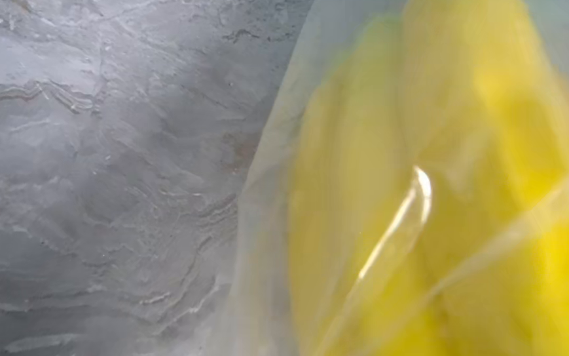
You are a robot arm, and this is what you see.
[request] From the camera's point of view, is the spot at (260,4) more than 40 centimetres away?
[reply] No.
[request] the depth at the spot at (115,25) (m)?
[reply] Approximately 0.181 metres.
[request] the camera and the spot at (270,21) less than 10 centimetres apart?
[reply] No.
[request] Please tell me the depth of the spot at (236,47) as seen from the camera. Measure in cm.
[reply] Approximately 19.1 centimetres.
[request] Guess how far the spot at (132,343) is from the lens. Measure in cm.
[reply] Approximately 15.1 centimetres.
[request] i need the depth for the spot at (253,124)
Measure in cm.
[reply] Approximately 18.4 centimetres.
